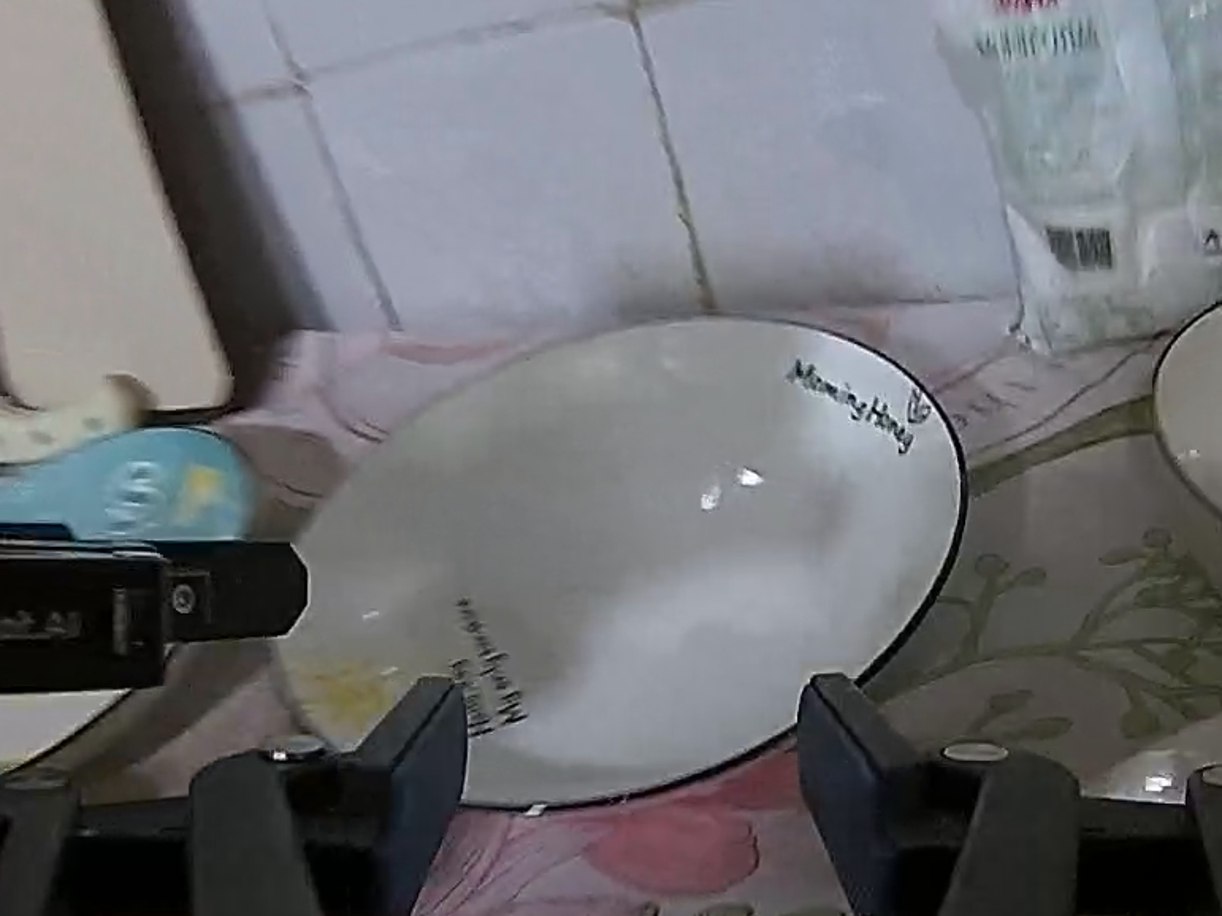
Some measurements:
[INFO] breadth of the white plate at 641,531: 19.7 cm
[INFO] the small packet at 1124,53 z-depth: 33.2 cm
